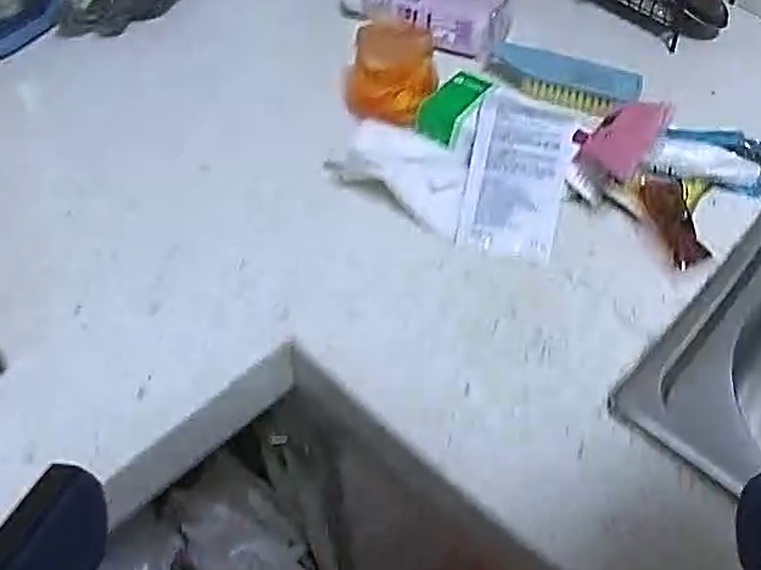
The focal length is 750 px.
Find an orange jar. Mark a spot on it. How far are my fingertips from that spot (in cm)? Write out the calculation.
Where the fingertips would meet: pixel (412, 449), depth: about 13.1 cm
Orange jar: pixel (393, 72), depth: about 47.4 cm
Ahead = object depth - fingertip depth = 47.4 - 13.1 = 34.3 cm
Right of the fingertips: about -1.3 cm
Down from the fingertips: about -15.3 cm
Total distance = sqrt(ahead^2 + right^2 + down^2) = sqrt(34.3^2 + (-1.3)^2 + (-15.3)^2) = 37.6 cm
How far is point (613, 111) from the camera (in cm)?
51.6
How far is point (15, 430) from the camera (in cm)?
34.4
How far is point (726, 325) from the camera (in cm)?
40.4
